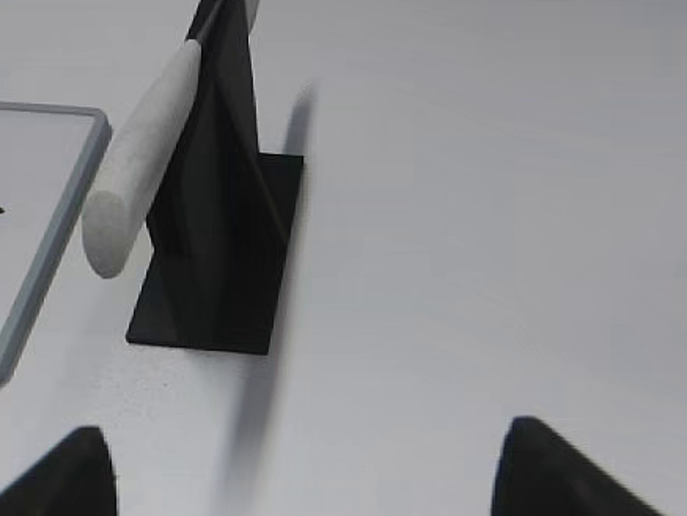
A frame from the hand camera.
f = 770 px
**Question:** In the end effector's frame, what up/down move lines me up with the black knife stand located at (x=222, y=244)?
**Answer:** 5.7 cm down

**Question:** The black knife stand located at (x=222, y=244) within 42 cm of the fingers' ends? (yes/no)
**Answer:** yes

